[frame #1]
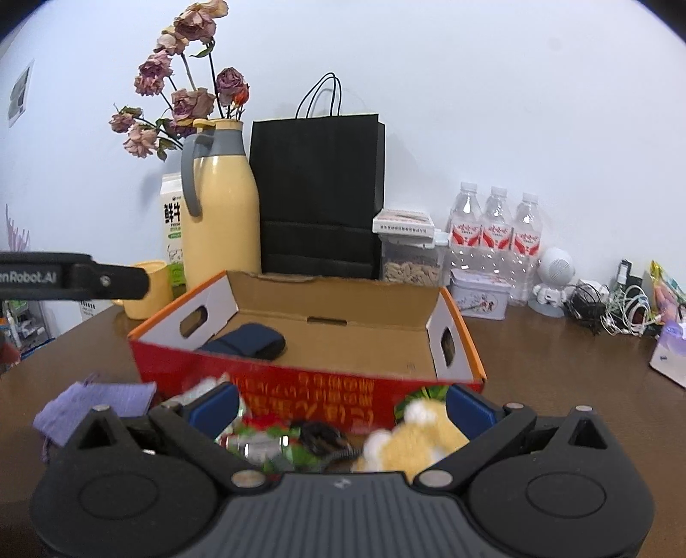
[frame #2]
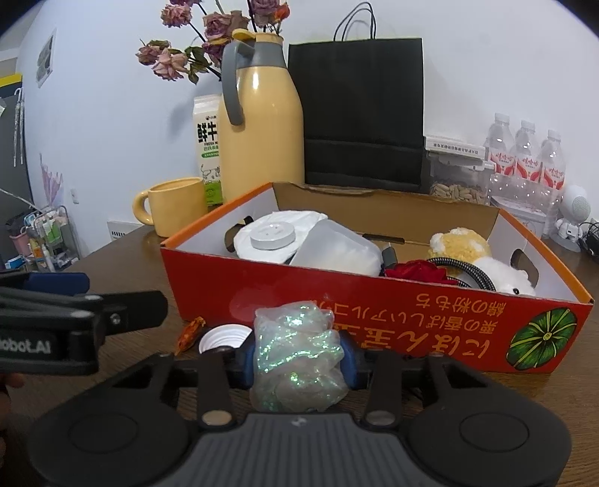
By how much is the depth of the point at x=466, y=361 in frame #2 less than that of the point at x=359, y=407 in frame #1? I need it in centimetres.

8.7 centimetres

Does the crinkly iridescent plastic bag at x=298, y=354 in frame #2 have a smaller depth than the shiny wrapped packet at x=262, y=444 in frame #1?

yes

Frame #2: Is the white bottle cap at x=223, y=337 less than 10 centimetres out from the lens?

no

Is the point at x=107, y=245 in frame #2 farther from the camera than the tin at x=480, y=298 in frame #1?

no

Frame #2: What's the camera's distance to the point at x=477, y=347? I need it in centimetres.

15.2 centimetres

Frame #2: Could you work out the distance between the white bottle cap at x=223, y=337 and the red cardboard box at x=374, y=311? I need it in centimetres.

10.3 centimetres

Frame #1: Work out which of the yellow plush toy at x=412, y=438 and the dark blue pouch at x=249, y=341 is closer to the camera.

the yellow plush toy

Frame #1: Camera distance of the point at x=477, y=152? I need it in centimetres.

53.2 centimetres

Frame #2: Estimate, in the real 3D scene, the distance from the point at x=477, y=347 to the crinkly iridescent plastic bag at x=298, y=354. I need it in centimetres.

12.6 centimetres

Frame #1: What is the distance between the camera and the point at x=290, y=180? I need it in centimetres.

54.2 centimetres

